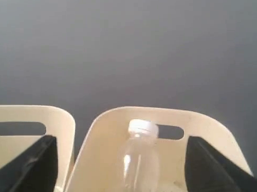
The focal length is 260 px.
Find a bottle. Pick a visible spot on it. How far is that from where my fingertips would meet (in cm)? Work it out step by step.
Where the fingertips would meet: at (123, 153), depth ≈ 12.0 cm
Bottle: at (138, 166), depth ≈ 41.0 cm
Forward = object depth - fingertip depth = 41.0 - 12.0 = 29.0 cm
Right of the fingertips ≈ 2.3 cm
Down from the fingertips ≈ 9.7 cm
Total distance = sqrt(forward^2 + right^2 + down^2) = sqrt(29.0^2 + 2.3^2 + 9.7^2) = 30.7 cm
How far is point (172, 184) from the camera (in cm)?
40.0
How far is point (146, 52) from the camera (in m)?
0.635
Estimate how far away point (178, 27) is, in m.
0.604
